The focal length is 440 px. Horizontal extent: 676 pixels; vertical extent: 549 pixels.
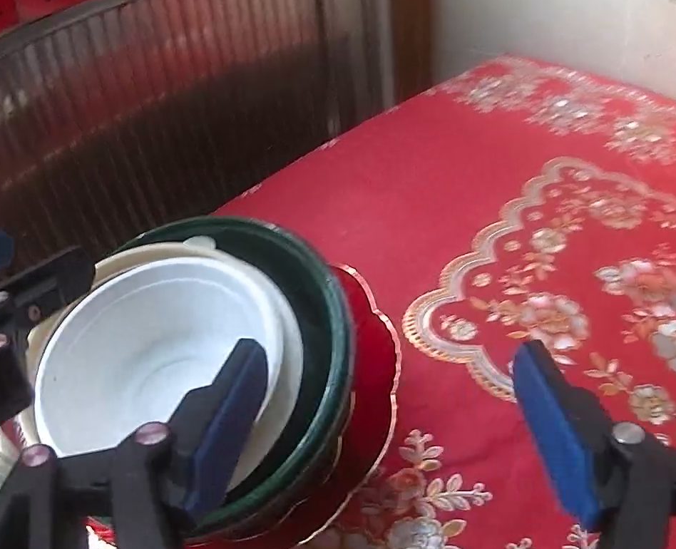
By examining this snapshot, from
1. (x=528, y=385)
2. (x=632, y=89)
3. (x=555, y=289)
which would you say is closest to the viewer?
(x=528, y=385)

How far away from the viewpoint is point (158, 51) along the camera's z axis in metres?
0.473

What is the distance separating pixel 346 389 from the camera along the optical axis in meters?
0.169

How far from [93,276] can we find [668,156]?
529mm

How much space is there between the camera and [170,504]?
0.217 feet

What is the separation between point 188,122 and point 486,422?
52.7 centimetres

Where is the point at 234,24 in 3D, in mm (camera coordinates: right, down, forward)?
(-154, -340, 528)

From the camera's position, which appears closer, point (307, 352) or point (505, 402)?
point (307, 352)

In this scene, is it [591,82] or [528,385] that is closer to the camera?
[528,385]

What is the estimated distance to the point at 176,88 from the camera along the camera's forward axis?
1.702ft

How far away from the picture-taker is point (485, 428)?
0.219m

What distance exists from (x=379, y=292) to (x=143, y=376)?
0.165 meters

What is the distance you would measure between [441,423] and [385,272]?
0.125 metres

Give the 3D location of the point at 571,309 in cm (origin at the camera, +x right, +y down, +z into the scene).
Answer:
(15.4, 2.7, 26.3)

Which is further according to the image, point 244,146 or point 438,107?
point 244,146

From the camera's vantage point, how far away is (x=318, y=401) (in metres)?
0.169

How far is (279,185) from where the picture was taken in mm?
415

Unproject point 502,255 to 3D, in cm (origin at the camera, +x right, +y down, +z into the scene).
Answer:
(12.1, -1.3, 30.9)

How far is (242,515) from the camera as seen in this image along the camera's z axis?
5.44 inches

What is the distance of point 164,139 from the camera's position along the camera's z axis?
0.542 meters

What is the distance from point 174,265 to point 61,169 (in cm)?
36.4

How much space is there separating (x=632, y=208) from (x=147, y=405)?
40.1cm

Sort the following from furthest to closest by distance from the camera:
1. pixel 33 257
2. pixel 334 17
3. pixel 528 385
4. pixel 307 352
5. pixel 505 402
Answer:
pixel 334 17 > pixel 33 257 > pixel 505 402 > pixel 307 352 > pixel 528 385
